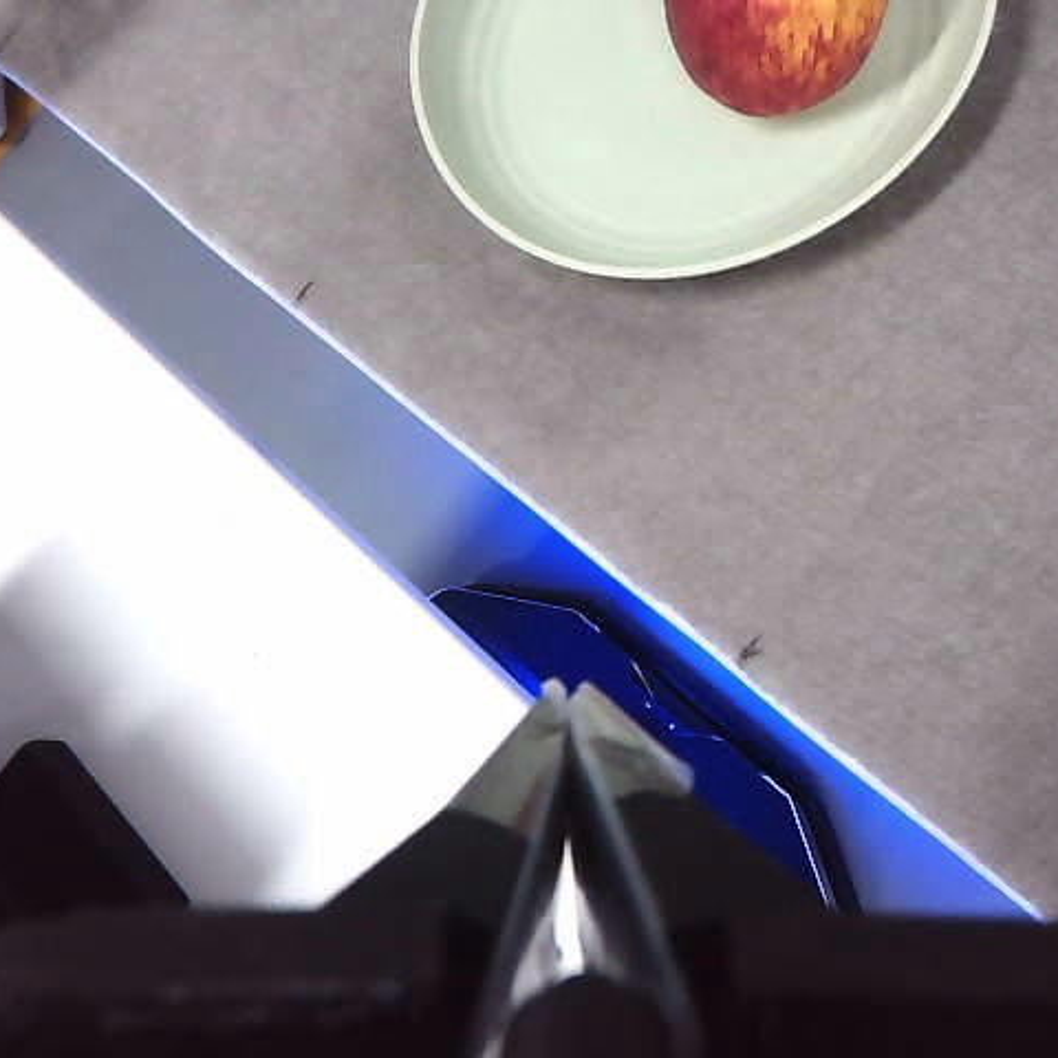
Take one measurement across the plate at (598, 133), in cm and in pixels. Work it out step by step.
Physical size ≈ 17.3 cm
Edge pixels: (424, 139), (931, 139)
Apparent size = 931 - 424 = 507 px
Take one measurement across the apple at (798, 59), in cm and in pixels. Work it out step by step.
Physical size ≈ 5.8 cm
Edge pixels: (679, 59), (867, 59)
Apparent size = 867 - 679 = 188 px
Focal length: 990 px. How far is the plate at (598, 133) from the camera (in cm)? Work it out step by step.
Distance from the camera = focal length · physical size / apparent size = 990 · 17.3 / 507 = 33.8 cm
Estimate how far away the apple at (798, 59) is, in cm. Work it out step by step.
Distance from the camera = focal length · physical size / apparent size = 990 · 5.8 / 188 = 30.5 cm
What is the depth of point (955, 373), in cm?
31.2
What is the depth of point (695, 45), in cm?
30.9
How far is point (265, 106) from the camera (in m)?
0.41
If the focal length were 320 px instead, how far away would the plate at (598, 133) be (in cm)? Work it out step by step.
Distance from the camera = focal length · physical size / apparent size = 320 · 17.3 / 507 = 10.9 cm
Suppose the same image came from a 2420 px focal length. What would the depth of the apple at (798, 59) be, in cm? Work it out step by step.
Distance from the camera = focal length · physical size / apparent size = 2420 · 5.8 / 188 = 74.7 cm
